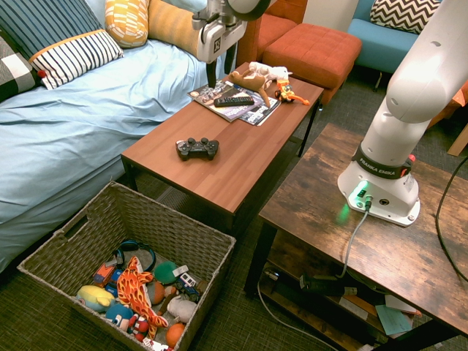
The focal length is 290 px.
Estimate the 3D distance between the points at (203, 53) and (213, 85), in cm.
12.5
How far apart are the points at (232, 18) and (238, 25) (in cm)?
9.0
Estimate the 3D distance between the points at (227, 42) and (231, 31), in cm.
3.1
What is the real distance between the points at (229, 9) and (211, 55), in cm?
14.0
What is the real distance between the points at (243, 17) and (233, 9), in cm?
2.4
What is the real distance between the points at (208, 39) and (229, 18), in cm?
7.1
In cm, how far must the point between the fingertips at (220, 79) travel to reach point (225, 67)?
4.4
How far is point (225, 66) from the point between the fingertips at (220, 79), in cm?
4.6
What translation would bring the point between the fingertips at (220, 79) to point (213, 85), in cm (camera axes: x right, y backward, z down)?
-1.6, 3.7, 2.8
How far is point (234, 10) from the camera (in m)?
0.548
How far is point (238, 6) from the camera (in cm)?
53.7
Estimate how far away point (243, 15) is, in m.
0.552
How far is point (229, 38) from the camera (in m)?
0.729
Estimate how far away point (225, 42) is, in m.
0.721
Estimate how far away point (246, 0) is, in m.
0.524
